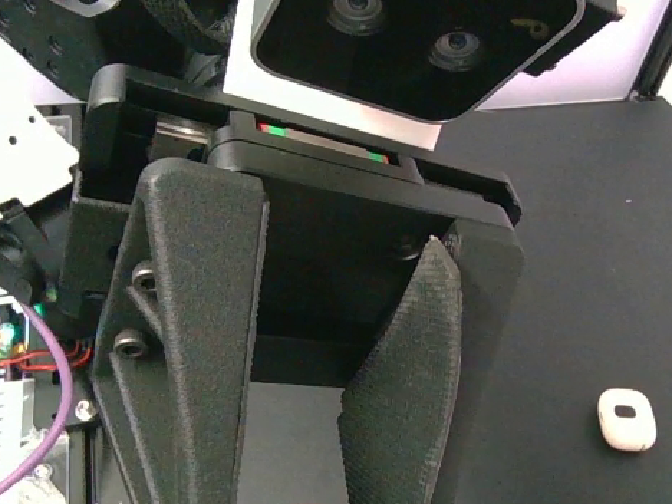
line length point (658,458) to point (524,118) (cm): 48
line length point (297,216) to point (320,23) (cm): 4
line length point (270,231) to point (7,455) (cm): 43
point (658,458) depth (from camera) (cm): 47
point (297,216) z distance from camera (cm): 12
